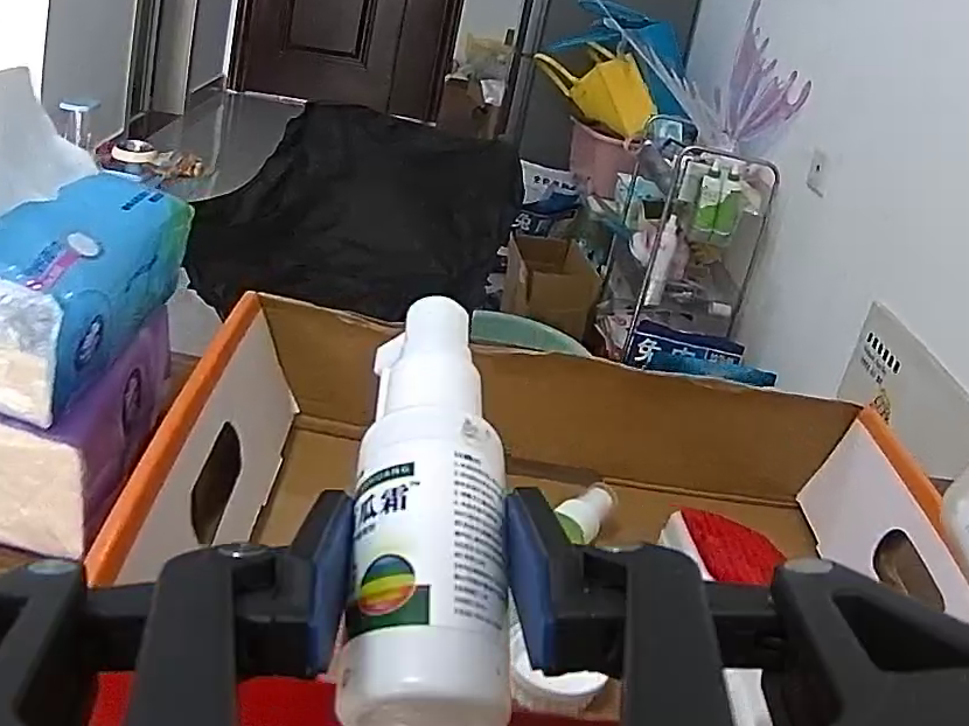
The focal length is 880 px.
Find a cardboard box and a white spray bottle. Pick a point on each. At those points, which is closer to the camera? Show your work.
Cardboard box: at (550, 283), depth ≈ 213.7 cm
White spray bottle: at (426, 636), depth ≈ 11.5 cm
Comparison: 11.5 < 213.7
Closer to the camera: white spray bottle
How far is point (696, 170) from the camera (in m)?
1.81
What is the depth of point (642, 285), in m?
1.94
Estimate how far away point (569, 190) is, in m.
2.69
